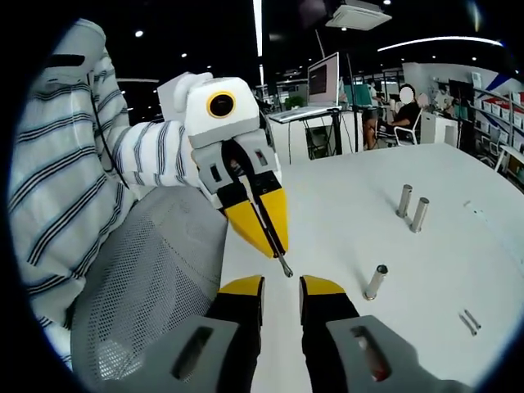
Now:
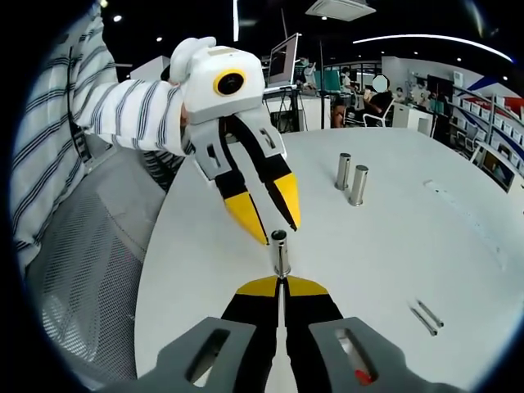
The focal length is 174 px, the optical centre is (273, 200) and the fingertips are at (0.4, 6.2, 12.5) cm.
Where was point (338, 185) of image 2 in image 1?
[399, 213]
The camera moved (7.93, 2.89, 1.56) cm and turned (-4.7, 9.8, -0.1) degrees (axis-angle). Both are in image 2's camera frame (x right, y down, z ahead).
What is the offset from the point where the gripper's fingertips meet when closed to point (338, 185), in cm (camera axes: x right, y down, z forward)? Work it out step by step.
Match in image 1: (399, 213)
Lens distortion: too large to triangulate
Depth by eye ≈ 30.2 cm
Right of the camera ≈ 11.9 cm
Down from the camera ≈ -2.8 cm
Offset = (right, down, depth) - fingertips = (11.9, -2.8, 30.2) - (0.4, 6.2, 12.5) = (11.5, -9.0, 17.7) cm
Would closing now pinch that exact spot? no
